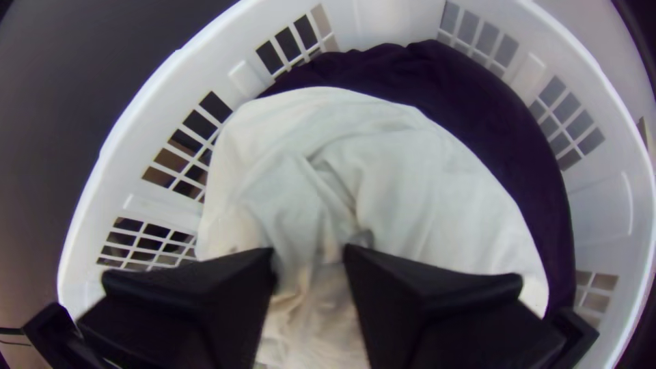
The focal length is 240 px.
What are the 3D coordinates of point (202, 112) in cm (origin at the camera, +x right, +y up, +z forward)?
(-9.3, 6.6, 18.0)

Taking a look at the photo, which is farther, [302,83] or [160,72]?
[302,83]

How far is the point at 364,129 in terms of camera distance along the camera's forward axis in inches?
5.31

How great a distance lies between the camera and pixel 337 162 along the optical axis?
0.127 metres

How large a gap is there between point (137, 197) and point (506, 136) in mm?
338

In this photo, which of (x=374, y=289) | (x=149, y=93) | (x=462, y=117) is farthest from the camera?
(x=462, y=117)

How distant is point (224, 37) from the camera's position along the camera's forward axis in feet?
0.487

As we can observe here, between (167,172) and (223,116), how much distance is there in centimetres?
7.4

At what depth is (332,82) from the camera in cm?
19.9

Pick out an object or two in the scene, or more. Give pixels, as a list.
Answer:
- white cloth [424, 191]

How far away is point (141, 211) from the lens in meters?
0.187

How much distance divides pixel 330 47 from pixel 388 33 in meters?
0.070

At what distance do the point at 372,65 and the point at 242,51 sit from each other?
0.121 meters

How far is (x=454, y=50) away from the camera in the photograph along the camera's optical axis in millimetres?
176

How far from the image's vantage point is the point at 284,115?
15.3 cm

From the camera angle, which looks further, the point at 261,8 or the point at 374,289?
the point at 261,8

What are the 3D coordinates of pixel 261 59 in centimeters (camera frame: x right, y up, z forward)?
(-4.5, 11.5, 18.5)

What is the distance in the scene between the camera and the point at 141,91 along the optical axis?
140mm
